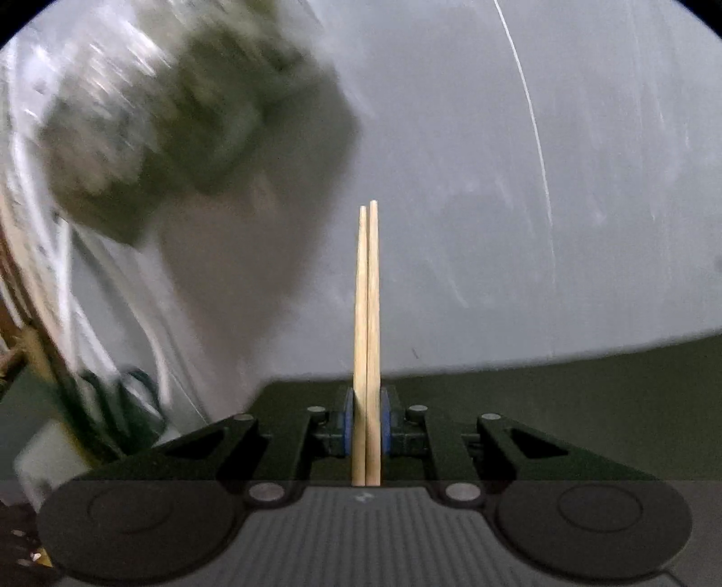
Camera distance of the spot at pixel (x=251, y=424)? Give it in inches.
3.2in

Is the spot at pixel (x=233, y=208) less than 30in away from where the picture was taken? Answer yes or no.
yes

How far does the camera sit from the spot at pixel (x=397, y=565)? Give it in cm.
3.7cm

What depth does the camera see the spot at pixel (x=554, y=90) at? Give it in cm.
19.2cm

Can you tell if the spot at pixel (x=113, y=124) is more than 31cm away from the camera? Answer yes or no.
no

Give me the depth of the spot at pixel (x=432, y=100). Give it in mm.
228mm

